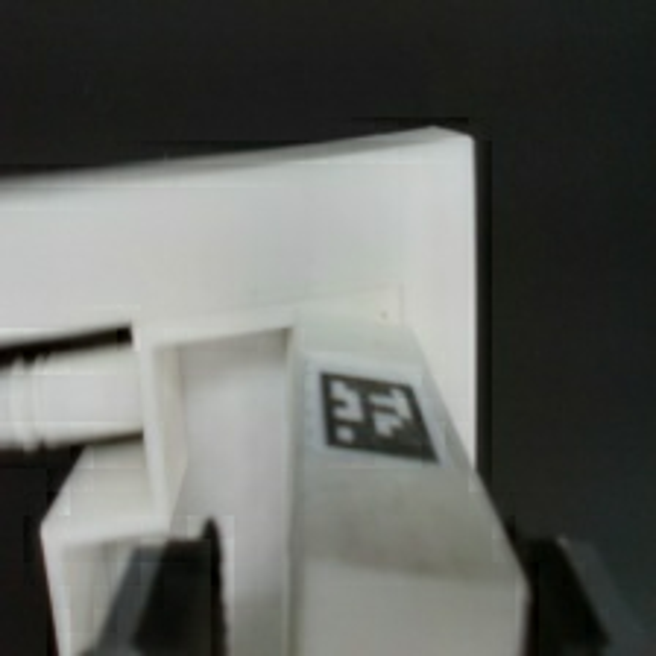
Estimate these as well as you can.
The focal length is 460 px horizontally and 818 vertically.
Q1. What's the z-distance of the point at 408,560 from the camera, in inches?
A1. 2.8 in.

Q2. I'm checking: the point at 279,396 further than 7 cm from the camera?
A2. Yes.

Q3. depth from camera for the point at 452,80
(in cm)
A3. 14.4 cm.

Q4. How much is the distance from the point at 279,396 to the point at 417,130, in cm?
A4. 6.6 cm.

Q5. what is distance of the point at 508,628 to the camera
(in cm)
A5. 7.3 cm.

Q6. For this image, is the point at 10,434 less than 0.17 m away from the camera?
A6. Yes.

